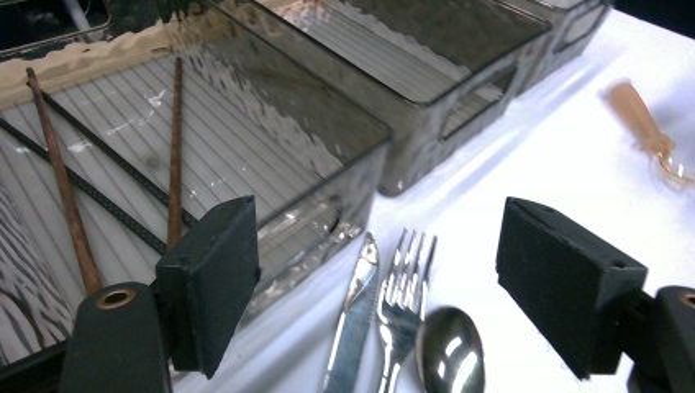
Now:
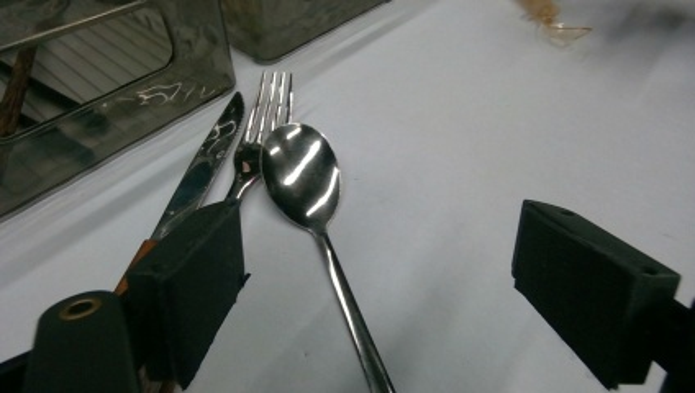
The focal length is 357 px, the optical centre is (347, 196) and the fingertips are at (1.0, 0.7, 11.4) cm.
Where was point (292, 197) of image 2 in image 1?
[441, 383]
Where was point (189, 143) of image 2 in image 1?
[330, 297]
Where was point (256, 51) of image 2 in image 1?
[384, 184]
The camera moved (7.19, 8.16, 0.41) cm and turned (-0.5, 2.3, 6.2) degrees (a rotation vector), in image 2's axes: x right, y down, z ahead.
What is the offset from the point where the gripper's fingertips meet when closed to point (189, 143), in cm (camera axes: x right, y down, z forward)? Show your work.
Same point in image 1: (330, 297)
Lens distortion: small
With the camera's turn undone = (330, 297) rotated by (0.5, -2.3, -6.2) degrees = (327, 296)
Parallax in y = 296 - 143 = 153 px
Pixels from centre = 296 - 196 = 100 px
Depth = (focal length · move down - pixels from centre · move ahead) / parallax = (357 · 8.16 - 100 · 0.41) / 153 = (2913.12 - 41) / 153 = 2872.12 / 153 = 18.8 cm
Right of the camera = (x - centre x) · depth / focal length = (189 - 347) · 18.8 / 357 = -8.3 cm
Down from the camera = (y - centre y) · depth / focal length = (143 - 196) · 18.8 / 357 = -2.8 cm
Offset = (right, down, depth) - fingertips = (-8.3, -2.8, 18.8) - (1.0, 0.7, 11.4) = (-9.3, -3.5, 7.4) cm
Is that point where the fingertips would close? no
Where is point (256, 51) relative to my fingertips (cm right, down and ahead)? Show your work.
Same point in image 1: (384, 184)
Lens distortion: small
With the camera's turn undone = (384, 184) rotated by (0.5, -2.3, -6.2) degrees = (368, 178)
Parallax in y = 178 - 51 = 127 px
Pixels from centre = 178 - 196 = -18 px
Depth = (focal length · move down - pixels from centre · move ahead) / parallax = (357 · 8.16 - (-18) · 0.41) / 127 = (2913.12 - (-7.38)) / 127 = 2920.5 / 127 = 23.0 cm
Right of the camera = (x - centre x) · depth / focal length = (256 - 347) · 23.0 / 357 = -5.9 cm
Down from the camera = (y - centre y) · depth / focal length = (51 - 196) · 23.0 / 357 = -9.3 cm
Offset = (right, down, depth) - fingertips = (-5.9, -9.3, 23.0) - (1.0, 0.7, 11.4) = (-6.9, -10.0, 11.6) cm
Is that point where the fingertips would close? no
